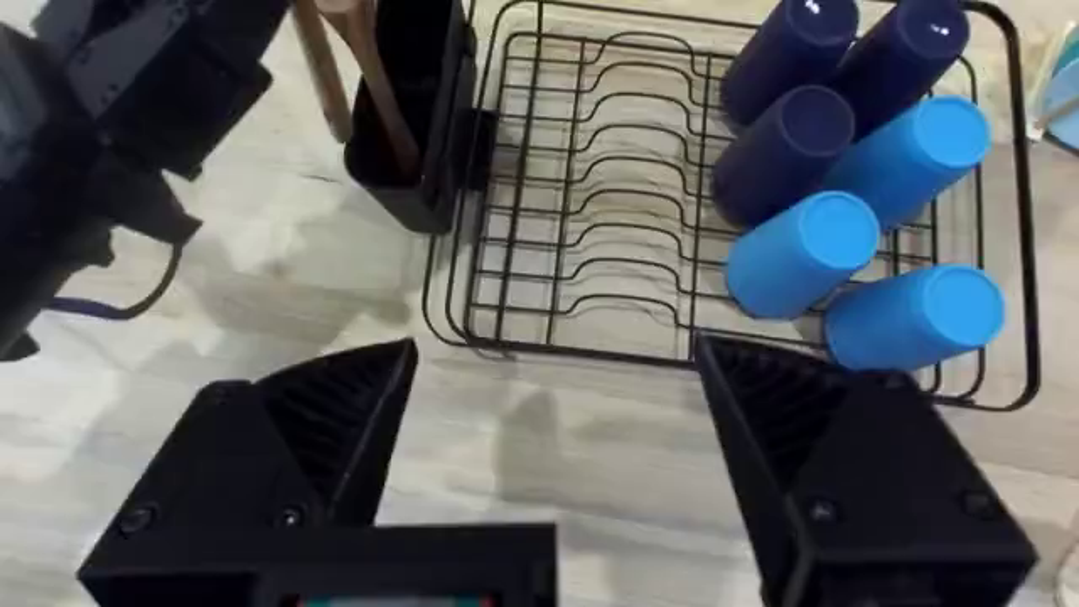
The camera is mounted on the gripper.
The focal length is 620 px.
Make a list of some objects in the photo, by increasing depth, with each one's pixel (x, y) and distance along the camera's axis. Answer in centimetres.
- light blue cup: [924, 317], 37.8 cm
- light blue cup: [793, 260], 39.7 cm
- light blue cup: [924, 150], 40.3 cm
- wooden utensil: [390, 122], 40.8 cm
- dark blue cup: [779, 159], 41.3 cm
- dark blue cup: [799, 42], 41.8 cm
- dark blue cup: [894, 64], 43.0 cm
- black utensil holder: [427, 48], 47.0 cm
- black wire dish rack: [594, 230], 51.1 cm

